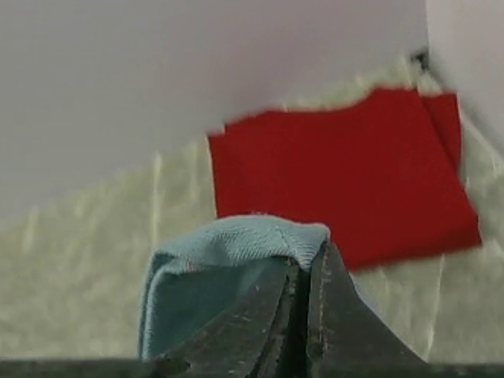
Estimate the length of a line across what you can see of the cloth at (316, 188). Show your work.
Physical size ≈ 25.1 cm
Edges: (216, 207), (458, 162)
Size in the image = √((458 - 216)² + (207 - 162)²) = 246 px
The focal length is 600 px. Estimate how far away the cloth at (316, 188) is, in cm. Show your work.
Distance = focal length × physical size / size in the image = 600 × 25.1 / 246 = 61.2 cm
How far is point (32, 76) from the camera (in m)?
0.579
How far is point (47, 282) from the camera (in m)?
0.617
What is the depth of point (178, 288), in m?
0.140
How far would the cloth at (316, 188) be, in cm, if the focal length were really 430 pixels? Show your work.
Distance = focal length × physical size / size in the image = 430 × 25.1 / 246 = 43.9 cm
